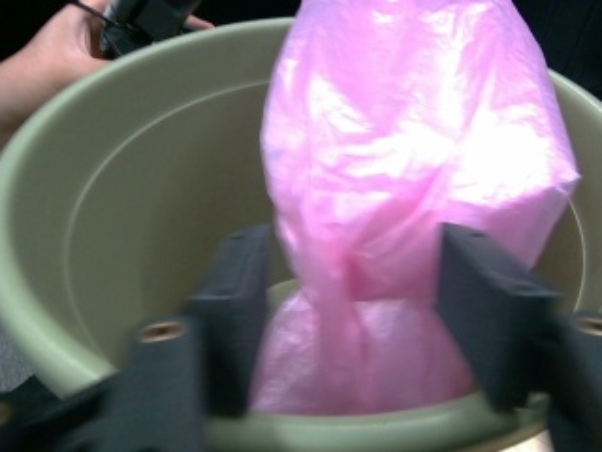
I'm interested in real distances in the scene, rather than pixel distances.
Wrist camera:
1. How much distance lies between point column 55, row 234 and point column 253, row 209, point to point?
4.9 in.
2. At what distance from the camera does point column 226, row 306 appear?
2.8 in.
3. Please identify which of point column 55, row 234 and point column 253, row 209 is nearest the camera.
Point column 55, row 234.
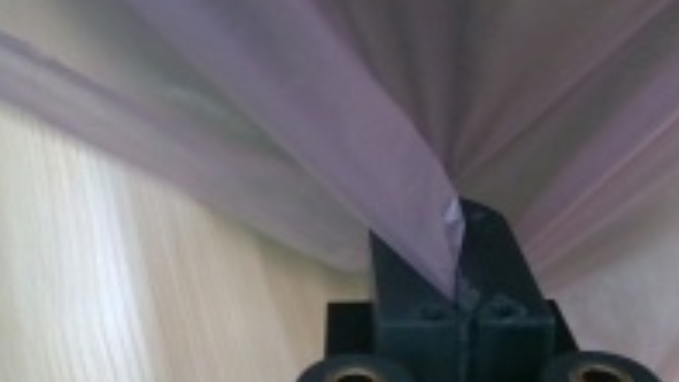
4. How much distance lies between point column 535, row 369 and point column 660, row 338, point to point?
4.0 in.
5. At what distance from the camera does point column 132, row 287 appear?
7.3 in.
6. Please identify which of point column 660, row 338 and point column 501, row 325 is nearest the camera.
Point column 501, row 325.
